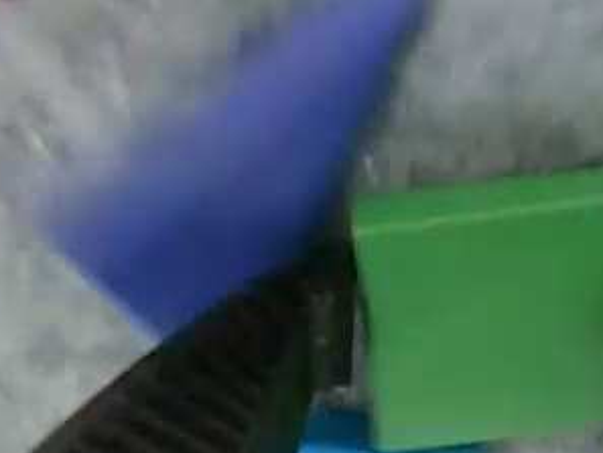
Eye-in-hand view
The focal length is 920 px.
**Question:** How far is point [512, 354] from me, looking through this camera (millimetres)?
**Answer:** 116 mm

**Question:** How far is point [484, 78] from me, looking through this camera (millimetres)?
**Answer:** 110 mm

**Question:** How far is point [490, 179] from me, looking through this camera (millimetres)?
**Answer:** 117 mm

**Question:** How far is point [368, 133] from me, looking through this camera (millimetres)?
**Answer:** 114 mm

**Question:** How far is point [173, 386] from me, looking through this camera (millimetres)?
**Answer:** 101 mm

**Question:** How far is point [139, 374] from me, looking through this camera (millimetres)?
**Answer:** 102 mm

